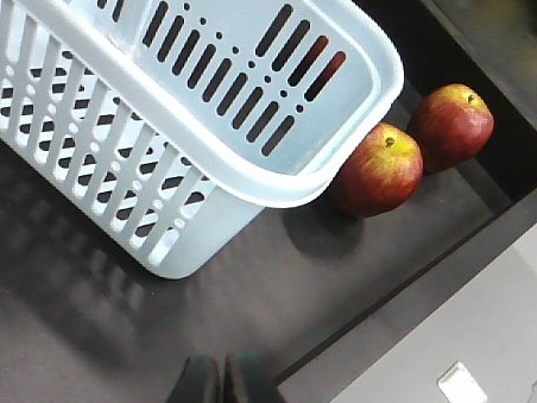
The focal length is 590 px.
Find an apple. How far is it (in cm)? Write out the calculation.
Location: (383, 171)
Endpoints: (349, 214), (410, 138)
Size in pixels = sqrt((410 - 349)^2 + (214 - 138)^2) = 97 px
Actual size ≈ 7.7 cm
Distance = focal length * actual size / size in pixels = 590 * 7.7 / 97 = 46.8 cm
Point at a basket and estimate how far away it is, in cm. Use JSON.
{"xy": [182, 111], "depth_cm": 26.7}
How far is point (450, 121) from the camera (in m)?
0.545
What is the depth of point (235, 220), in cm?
31.9
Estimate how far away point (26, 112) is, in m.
0.391
